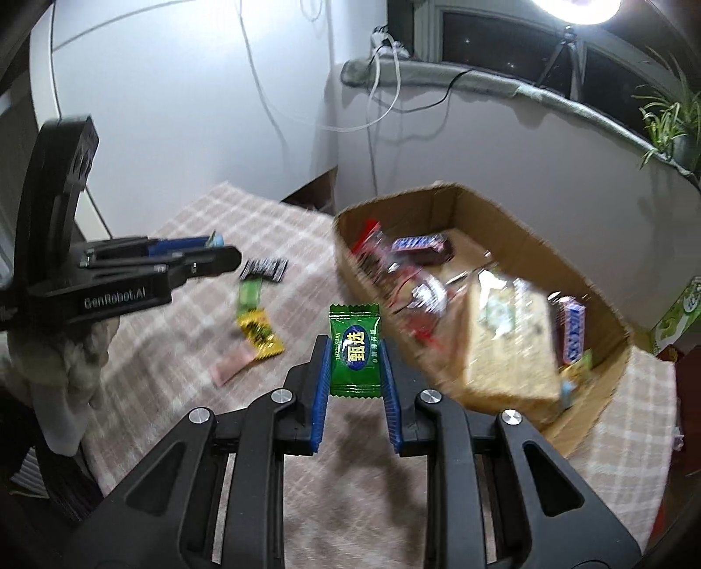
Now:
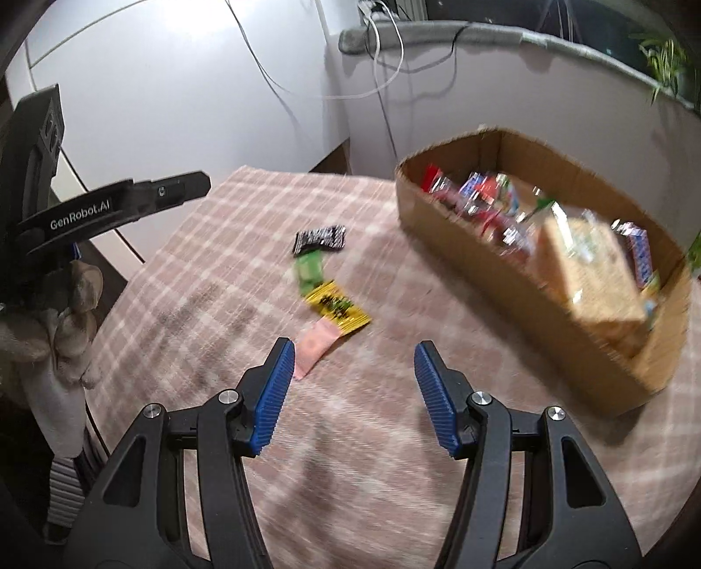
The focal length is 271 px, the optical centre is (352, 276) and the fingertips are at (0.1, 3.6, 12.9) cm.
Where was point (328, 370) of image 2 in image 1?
[241, 385]
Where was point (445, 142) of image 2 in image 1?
[392, 196]
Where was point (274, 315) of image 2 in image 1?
[212, 329]
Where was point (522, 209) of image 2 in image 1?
[463, 268]
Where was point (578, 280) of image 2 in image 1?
[478, 350]
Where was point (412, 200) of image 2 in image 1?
[339, 251]
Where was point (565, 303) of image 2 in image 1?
[460, 370]
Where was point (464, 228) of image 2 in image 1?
[366, 288]
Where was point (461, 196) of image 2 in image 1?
[389, 252]
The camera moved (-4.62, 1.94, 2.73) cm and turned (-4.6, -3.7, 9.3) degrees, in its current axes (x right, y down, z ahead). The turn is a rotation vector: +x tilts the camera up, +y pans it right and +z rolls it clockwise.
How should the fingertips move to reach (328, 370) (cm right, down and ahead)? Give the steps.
Match in image 1: (241, 385)
Lens distortion: too large to triangulate
Depth ~ 17.7 cm
Right of the camera ~ -1.6 cm
Down from the camera ~ 6.5 cm
From the fingertips = (right, down, depth) - fingertips = (-1.6, 6.5, 17.7) - (0.1, 3.6, 12.9) = (-1.7, 2.9, 4.8) cm
Between the fingers? no
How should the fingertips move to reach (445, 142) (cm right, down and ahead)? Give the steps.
Match in image 1: (392, 196)
Lens distortion: too large to triangulate
Depth ~ 21.9 cm
Right of the camera ~ 8.7 cm
Down from the camera ~ -12.4 cm
From the fingertips = (right, down, depth) - fingertips = (8.7, -12.4, 21.9) - (0.1, 3.6, 12.9) = (8.6, -16.0, 9.0) cm
Between the fingers? no
